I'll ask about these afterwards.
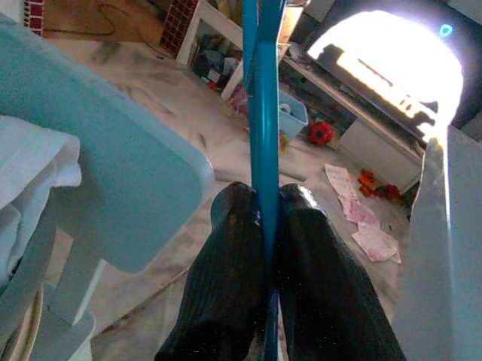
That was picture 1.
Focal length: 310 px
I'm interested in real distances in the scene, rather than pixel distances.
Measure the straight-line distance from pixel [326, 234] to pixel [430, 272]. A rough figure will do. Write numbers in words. sixteen centimetres
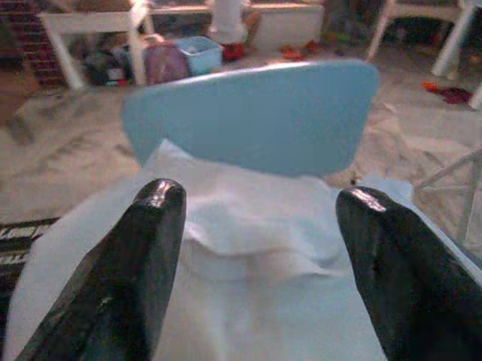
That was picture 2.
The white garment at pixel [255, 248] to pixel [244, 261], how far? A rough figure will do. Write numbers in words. one centimetre
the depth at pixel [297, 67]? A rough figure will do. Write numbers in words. forty-two centimetres
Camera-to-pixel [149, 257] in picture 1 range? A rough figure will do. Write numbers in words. thirty-five centimetres
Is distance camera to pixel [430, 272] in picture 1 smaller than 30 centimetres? yes
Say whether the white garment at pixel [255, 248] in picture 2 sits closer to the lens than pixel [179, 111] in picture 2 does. yes
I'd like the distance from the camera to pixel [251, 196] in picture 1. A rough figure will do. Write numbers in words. eight centimetres
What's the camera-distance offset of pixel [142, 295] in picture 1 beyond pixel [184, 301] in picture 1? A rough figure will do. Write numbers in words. seventy-eight centimetres
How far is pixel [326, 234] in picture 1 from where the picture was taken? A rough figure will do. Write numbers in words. seven centimetres
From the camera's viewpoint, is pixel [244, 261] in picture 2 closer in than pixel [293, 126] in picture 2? yes
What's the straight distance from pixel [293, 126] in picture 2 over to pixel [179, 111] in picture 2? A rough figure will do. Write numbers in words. seventeen centimetres
